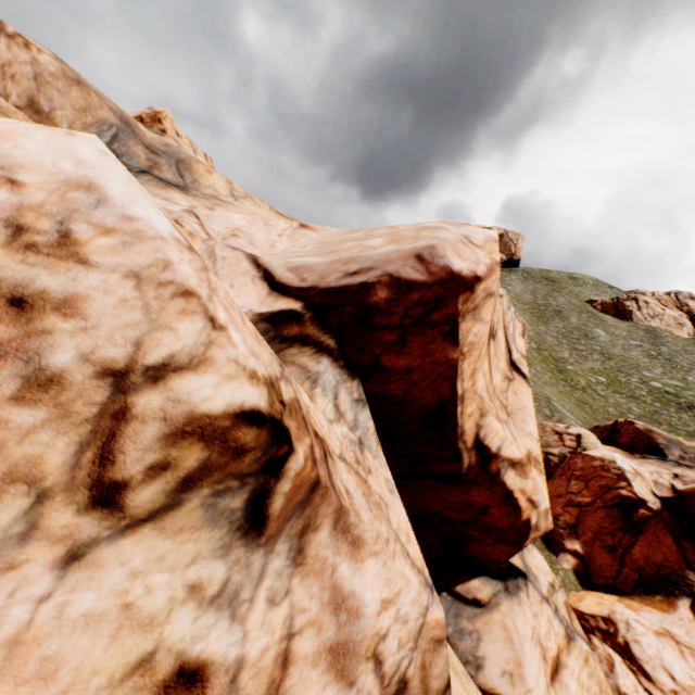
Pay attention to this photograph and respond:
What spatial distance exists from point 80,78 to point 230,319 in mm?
13536

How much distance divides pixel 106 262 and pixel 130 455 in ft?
6.47

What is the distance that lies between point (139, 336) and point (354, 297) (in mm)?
3717

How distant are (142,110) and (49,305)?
101 feet

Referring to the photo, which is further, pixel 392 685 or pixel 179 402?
pixel 392 685

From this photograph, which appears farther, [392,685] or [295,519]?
[392,685]

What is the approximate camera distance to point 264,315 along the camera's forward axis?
20.7 feet

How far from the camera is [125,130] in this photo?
12.4 meters

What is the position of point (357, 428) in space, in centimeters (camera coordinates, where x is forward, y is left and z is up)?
(618, -18, -144)

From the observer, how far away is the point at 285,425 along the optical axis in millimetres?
4047

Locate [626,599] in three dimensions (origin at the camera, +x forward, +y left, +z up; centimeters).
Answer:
(1461, -1171, -1061)

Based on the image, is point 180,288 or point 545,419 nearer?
point 180,288

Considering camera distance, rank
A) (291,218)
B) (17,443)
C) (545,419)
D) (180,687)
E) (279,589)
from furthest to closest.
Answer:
(545,419) > (291,218) > (279,589) > (180,687) > (17,443)

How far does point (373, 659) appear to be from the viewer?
14.5 ft

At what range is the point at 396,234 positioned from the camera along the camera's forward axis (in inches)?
305

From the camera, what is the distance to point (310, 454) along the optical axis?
4332 millimetres

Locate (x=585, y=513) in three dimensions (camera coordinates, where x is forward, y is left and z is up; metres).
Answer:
(17.84, -12.24, -8.50)

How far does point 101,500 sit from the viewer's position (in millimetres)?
2891

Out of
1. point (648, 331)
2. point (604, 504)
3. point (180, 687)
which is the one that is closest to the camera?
point (180, 687)

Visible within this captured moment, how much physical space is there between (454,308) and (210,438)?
4535 mm

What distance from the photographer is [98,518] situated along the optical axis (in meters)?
2.90

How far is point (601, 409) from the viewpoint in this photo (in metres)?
34.8

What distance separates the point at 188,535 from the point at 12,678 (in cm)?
137
